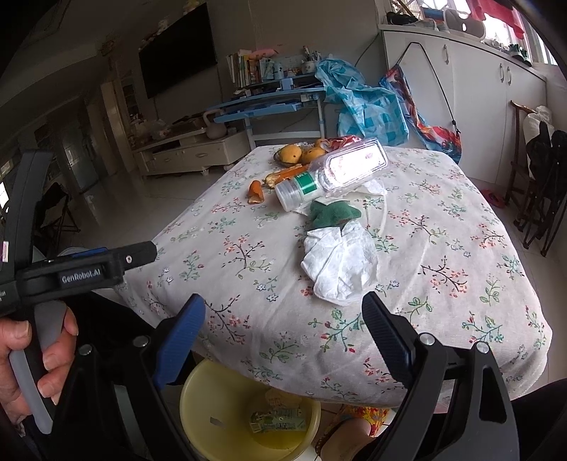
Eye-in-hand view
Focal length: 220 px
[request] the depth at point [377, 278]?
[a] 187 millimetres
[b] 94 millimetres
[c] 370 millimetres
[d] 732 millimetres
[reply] [a] 187 millimetres
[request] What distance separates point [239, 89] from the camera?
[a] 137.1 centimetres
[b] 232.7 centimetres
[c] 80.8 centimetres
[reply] [a] 137.1 centimetres
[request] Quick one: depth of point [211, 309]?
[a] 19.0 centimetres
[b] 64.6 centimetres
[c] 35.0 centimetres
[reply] [a] 19.0 centimetres
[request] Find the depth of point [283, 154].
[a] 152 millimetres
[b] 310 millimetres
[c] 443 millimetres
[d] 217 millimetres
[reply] [c] 443 millimetres
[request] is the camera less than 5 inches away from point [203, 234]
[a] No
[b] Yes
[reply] [a] No
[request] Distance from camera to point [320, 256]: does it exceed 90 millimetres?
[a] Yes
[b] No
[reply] [a] Yes
